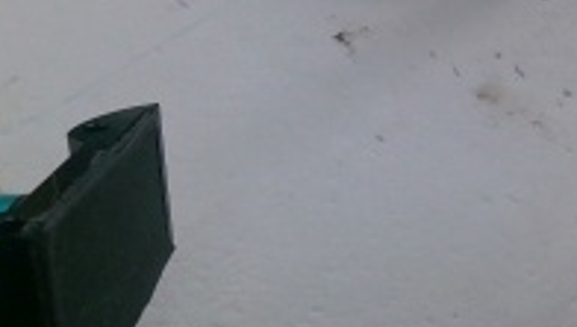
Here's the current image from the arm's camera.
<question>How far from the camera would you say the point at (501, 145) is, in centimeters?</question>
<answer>18.3 centimeters</answer>
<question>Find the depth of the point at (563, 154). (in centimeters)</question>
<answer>18.0 centimeters</answer>
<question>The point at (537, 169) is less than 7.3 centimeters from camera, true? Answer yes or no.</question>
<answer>no</answer>
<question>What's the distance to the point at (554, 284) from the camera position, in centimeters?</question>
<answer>15.6 centimeters</answer>
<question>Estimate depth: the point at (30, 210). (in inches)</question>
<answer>3.0 inches</answer>
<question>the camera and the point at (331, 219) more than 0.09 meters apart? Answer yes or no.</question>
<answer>yes</answer>
